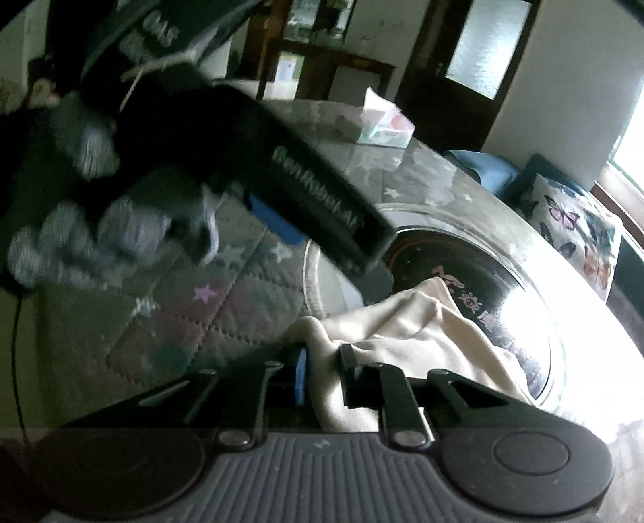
the round table at (443, 169) vs the cream garment at (423, 334) closest: the cream garment
lens-to-spot at (367, 264) distance: 13 centimeters
the spot at (235, 164) depth estimate: 10 centimeters
lens-to-spot at (488, 110) distance: 169 centimeters
extra camera distance the spot at (523, 346) compared to the spot at (201, 298): 5 centimeters
the spot at (407, 278) range from camera: 29 centimeters
d(the cream garment at (423, 334), the round table at (443, 169)): 50 centimeters
dist the spot at (523, 346) to the spot at (407, 278): 15 centimeters
